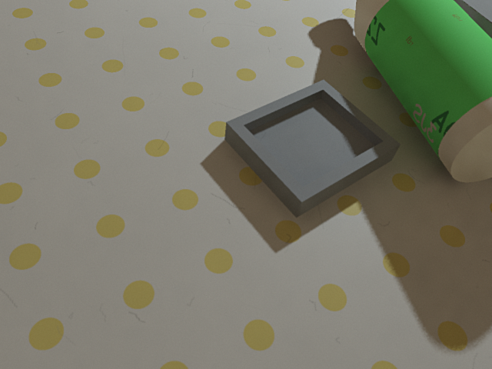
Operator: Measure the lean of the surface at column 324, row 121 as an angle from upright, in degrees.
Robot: 90 deg
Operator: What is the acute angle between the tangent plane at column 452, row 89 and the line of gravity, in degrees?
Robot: 35 deg
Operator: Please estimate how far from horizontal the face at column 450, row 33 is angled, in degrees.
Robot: 20 deg
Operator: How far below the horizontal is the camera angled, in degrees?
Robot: 52 deg
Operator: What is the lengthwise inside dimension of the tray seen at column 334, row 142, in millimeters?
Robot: 70 millimetres
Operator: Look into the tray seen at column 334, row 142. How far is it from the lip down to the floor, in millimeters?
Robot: 8 millimetres
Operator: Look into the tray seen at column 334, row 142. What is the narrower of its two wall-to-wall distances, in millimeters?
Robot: 58 millimetres
